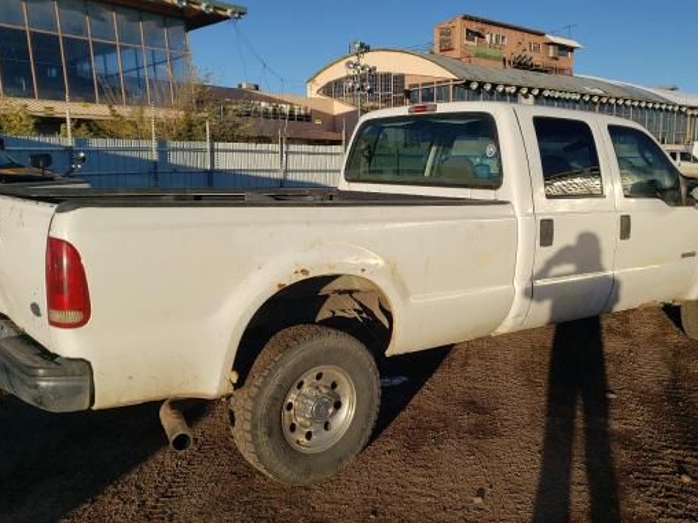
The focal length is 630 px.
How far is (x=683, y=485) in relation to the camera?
3.19 metres

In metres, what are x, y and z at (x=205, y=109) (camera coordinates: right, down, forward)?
(-4.87, -5.19, 21.80)

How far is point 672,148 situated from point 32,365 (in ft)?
150

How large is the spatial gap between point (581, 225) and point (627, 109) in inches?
1732

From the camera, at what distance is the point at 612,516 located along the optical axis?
290 cm

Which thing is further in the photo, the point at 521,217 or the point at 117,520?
the point at 521,217

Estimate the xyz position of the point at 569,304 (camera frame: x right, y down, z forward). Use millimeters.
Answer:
(1516, 292, 4250)

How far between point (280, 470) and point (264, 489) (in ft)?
0.70

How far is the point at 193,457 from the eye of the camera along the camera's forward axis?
3583mm

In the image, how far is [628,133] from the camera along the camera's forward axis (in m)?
4.74

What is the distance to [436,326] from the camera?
3.62m

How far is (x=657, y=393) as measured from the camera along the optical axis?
4.44 meters

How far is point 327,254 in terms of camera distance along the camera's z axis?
310 centimetres

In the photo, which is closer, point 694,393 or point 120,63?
point 694,393

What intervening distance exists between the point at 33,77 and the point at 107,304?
2366 cm

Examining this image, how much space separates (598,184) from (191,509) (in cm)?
332

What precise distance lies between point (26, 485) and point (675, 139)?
5190 centimetres

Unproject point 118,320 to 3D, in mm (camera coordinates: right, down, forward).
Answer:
(-943, 243, 2630)

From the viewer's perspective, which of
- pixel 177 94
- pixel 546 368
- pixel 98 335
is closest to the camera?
pixel 98 335

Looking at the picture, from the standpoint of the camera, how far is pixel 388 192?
483 cm

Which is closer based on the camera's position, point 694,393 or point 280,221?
point 280,221

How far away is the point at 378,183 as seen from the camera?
4989mm

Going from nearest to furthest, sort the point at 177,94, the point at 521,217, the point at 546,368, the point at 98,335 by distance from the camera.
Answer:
the point at 98,335
the point at 521,217
the point at 546,368
the point at 177,94
